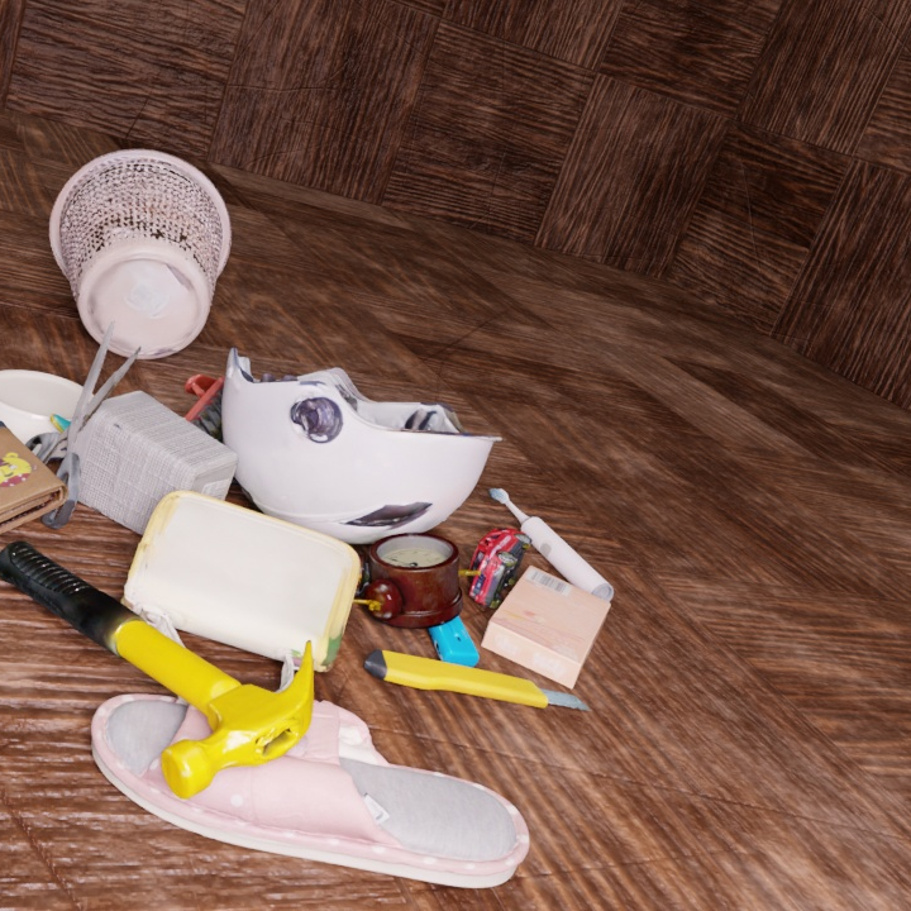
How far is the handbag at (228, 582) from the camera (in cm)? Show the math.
Edge pixels: (136, 548), (350, 614)
True size across the line of sight: about 16.4 cm
Size in the image = sqrt((350 - 136)^2 + (614 - 548)^2) = 224 px
Focal length: about 1160 px
Depth = focal length * true size / size in the image = 1160 * 16.4 / 224 = 84.9 cm
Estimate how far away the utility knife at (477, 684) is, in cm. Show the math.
Edge pixels: (364, 662), (588, 707)
True size across the line of sight: about 17.7 cm
Size in the image = sqrt((588 - 364)^2 + (707 - 662)^2) = 228 px
Depth = focal length * true size / size in the image = 1160 * 17.7 / 228 = 90.1 cm
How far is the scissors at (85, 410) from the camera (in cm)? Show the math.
Edge pixels: (135, 349), (61, 527)
True size across the line of sight: about 15.7 cm
Size in the image = sqrt((135 - 61)^2 + (527 - 349)^2) = 193 px
Depth = focal length * true size / size in the image = 1160 * 15.7 / 193 = 94.4 cm
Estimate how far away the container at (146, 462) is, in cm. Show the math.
Edge pixels: (93, 414), (223, 499)
True size across the line of sight: about 13.2 cm
Size in the image = sqrt((223 - 93)^2 + (499 - 414)^2) = 155 px
Depth = focal length * true size / size in the image = 1160 * 13.2 / 155 = 98.8 cm
